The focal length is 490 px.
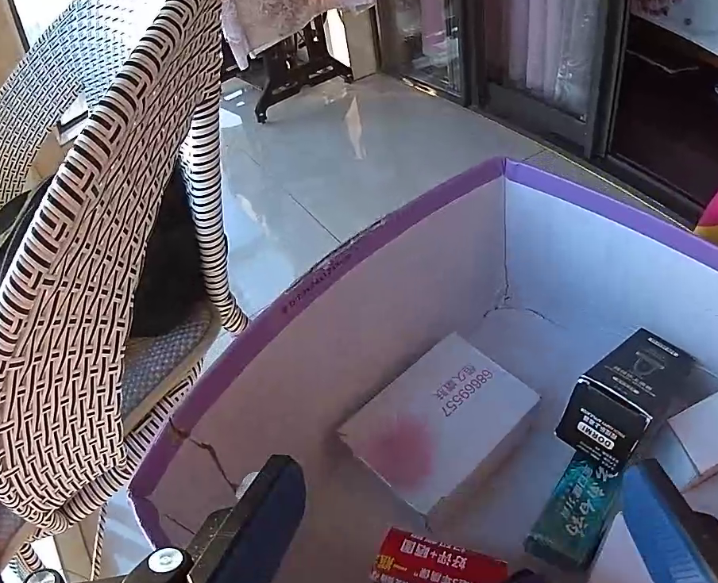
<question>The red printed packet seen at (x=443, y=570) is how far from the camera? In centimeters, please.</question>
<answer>approximately 17.8 centimetres</answer>
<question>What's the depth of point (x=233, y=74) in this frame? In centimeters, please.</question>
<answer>approximately 181.9 centimetres</answer>
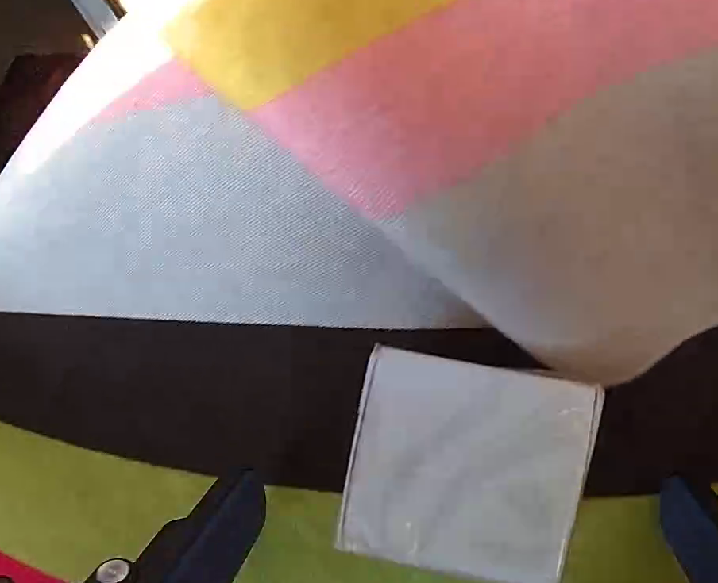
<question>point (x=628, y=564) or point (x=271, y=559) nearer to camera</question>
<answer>point (x=628, y=564)</answer>
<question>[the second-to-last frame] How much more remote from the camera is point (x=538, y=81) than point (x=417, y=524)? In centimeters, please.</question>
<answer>approximately 101.4 centimetres</answer>
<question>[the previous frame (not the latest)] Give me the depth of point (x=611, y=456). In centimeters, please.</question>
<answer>approximately 18.5 centimetres</answer>
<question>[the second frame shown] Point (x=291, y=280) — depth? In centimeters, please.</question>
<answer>approximately 11.3 centimetres</answer>
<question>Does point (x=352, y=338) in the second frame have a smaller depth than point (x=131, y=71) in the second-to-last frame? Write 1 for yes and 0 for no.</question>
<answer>1</answer>
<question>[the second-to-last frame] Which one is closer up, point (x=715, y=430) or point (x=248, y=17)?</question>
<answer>point (x=715, y=430)</answer>
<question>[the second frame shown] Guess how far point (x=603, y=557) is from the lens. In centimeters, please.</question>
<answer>approximately 8.8 centimetres</answer>
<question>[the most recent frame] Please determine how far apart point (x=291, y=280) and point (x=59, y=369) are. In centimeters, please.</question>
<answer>approximately 9.7 centimetres</answer>
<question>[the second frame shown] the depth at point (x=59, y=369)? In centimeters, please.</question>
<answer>approximately 14.3 centimetres</answer>
